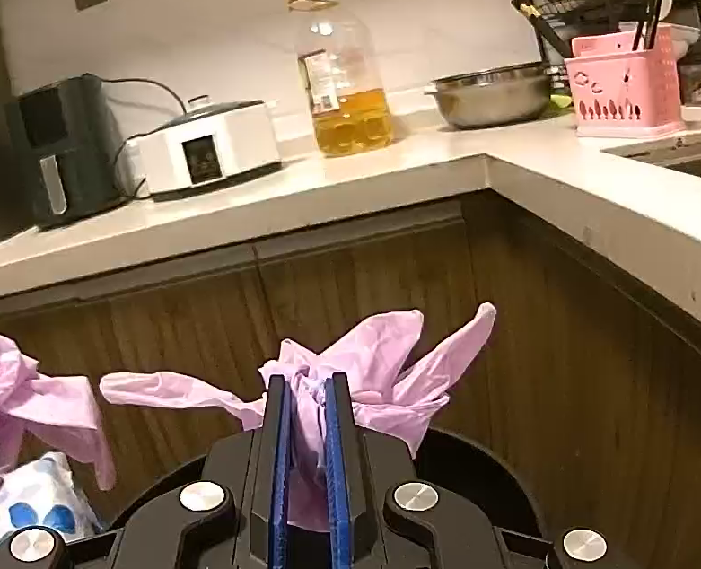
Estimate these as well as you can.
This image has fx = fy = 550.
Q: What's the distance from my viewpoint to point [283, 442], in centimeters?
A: From the viewpoint of this photo, point [283, 442] is 9.9 cm away.
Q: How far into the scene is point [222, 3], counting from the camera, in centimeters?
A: The depth of point [222, 3] is 113.5 cm.
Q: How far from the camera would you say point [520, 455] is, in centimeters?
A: The camera sees point [520, 455] at a depth of 84.3 cm.
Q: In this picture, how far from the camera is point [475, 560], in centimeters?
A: From the lens, point [475, 560] is about 6.8 cm away.
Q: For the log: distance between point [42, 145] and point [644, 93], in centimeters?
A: Measured in 3D, the distance from point [42, 145] to point [644, 93] is 108.5 cm.
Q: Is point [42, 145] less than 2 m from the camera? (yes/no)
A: Yes.
